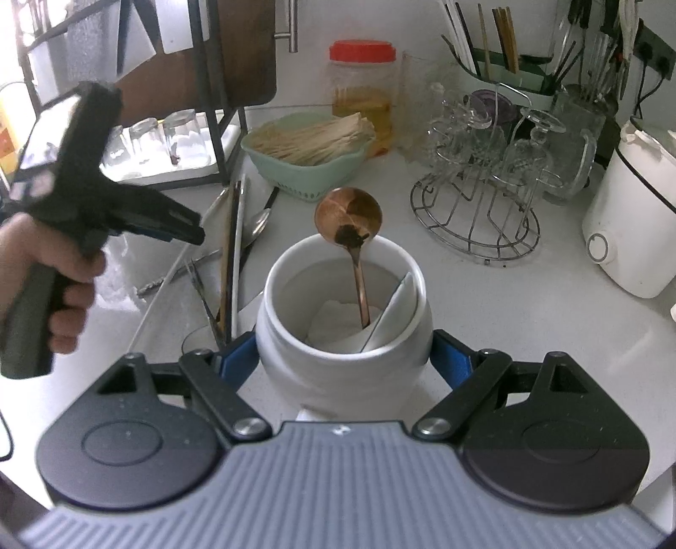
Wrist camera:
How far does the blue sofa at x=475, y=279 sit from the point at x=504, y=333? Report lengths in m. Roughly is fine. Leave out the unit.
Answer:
Not in view
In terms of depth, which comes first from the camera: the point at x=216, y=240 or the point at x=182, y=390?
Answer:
point at x=182, y=390
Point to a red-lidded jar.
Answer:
x=362, y=85
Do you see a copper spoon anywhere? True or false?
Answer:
True
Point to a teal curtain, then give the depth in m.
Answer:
Can't see any teal curtain
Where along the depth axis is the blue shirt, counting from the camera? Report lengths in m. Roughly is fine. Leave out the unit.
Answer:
Not in this picture
